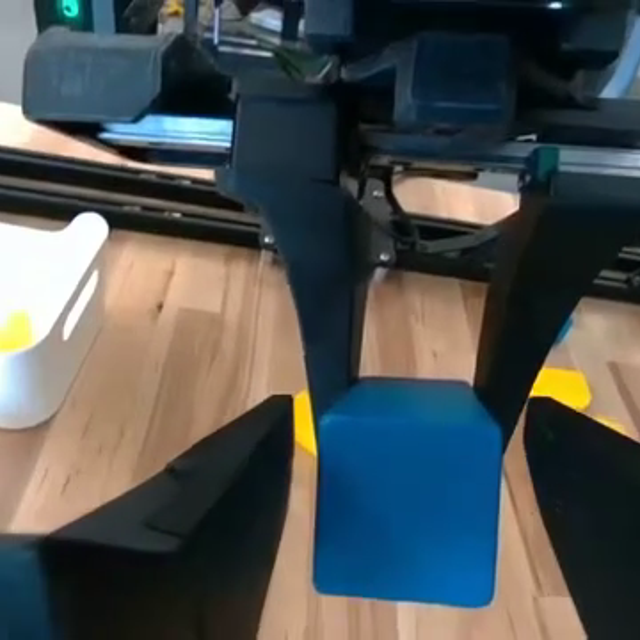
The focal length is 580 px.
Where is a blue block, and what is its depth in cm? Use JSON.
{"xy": [408, 495], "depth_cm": 11.1}
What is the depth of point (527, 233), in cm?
13.6
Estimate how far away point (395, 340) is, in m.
0.490
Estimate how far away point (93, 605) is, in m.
0.041
